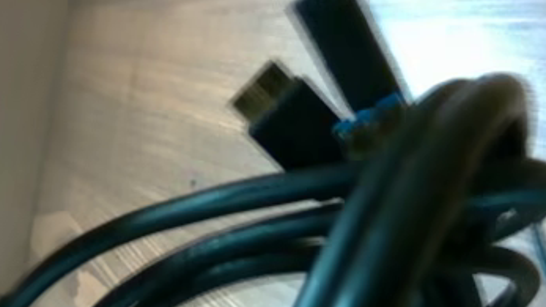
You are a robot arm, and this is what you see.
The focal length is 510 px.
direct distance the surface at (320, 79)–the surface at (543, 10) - 145 mm
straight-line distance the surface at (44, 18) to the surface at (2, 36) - 65 mm
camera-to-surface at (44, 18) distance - 741 mm
